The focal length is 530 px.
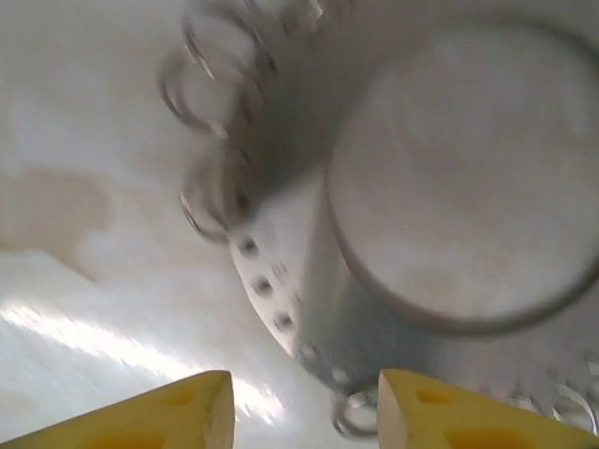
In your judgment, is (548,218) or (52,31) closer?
(52,31)

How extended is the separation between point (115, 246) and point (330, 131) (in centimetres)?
6.4

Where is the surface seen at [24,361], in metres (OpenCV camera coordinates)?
(-0.074, 0.037, 0.144)

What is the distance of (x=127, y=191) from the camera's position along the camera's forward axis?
0.443 feet

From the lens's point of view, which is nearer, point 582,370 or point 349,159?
point 349,159

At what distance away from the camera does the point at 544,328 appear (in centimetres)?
15.6

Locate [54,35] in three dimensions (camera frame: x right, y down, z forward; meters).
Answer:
(-0.059, -0.046, 0.124)

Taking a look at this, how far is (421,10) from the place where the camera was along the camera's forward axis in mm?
130

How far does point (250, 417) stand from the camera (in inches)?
6.07

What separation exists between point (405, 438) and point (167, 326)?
0.09 metres

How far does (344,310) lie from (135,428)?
0.08 m

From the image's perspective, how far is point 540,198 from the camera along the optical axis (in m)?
0.14

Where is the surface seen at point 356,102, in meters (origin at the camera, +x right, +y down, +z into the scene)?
(0.015, -0.032, 0.134)

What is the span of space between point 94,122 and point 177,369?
0.07m

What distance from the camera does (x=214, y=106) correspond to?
13.2 centimetres

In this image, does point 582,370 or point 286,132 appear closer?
point 286,132

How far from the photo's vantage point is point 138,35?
0.413ft

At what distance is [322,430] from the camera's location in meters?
0.16

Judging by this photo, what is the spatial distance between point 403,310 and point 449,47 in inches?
2.86

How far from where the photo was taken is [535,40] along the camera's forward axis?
0.13 metres

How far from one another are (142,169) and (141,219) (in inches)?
0.53
